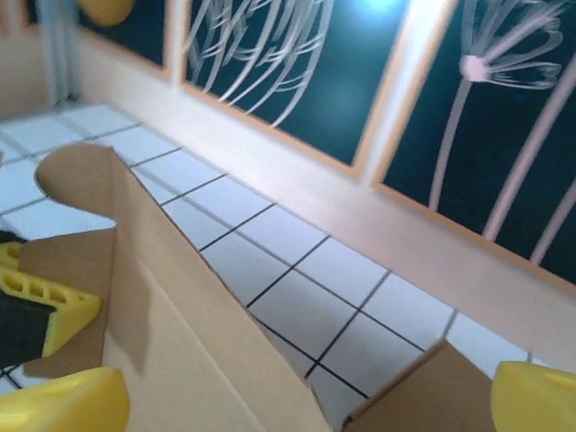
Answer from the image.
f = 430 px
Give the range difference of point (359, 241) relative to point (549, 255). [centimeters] 13.6 cm
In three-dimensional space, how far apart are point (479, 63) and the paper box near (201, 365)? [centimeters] 39.9 cm
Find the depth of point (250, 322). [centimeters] 15.4 cm
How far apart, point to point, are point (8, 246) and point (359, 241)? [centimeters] 43.8 cm
